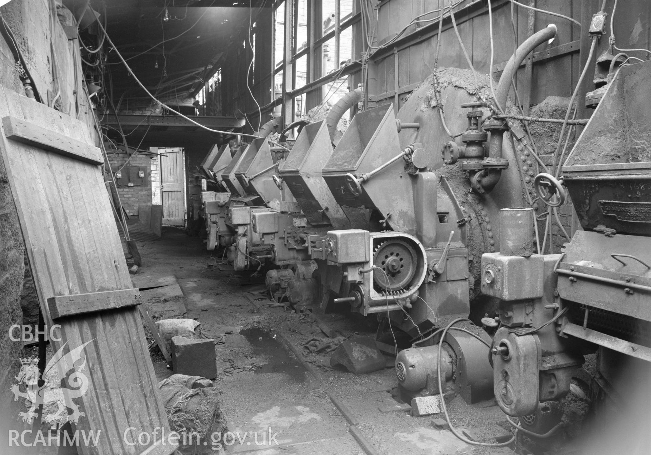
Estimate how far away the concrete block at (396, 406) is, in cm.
421.5
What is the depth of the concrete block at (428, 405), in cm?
401.6
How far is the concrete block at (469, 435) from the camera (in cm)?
364.7
